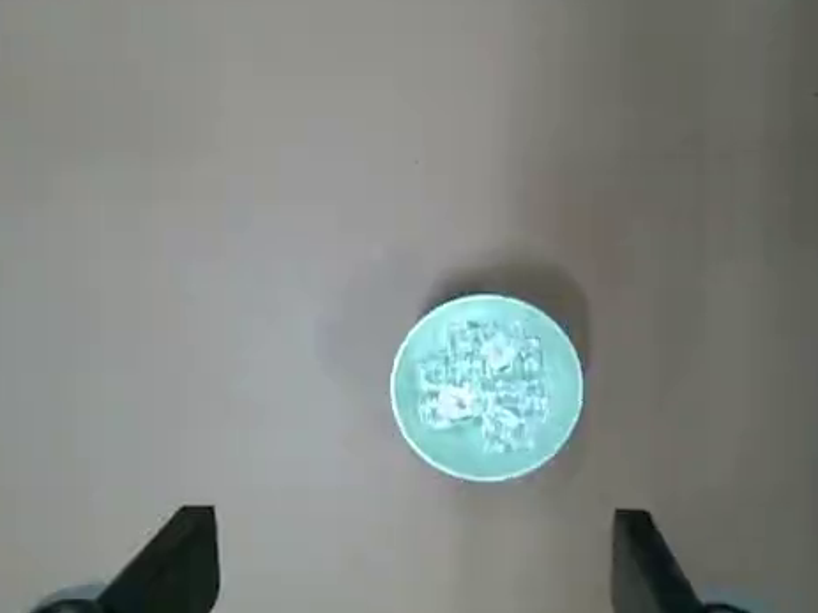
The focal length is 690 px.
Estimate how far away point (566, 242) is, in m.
0.515
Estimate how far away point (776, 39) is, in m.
0.491
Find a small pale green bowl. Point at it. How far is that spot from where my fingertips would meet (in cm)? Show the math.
Where the fingertips would meet: pixel (419, 520), depth ≈ 15.6 cm
Small pale green bowl: pixel (458, 454), depth ≈ 50.6 cm
Forward = object depth - fingertip depth = 50.6 - 15.6 = 35.0 cm
Right of the fingertips ≈ 1.1 cm
Down from the fingertips ≈ 6.5 cm
Distance = sqrt(forward^2 + right^2 + down^2) = sqrt(35.0^2 + 1.1^2 + 6.5^2) = 35.6 cm
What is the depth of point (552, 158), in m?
0.506
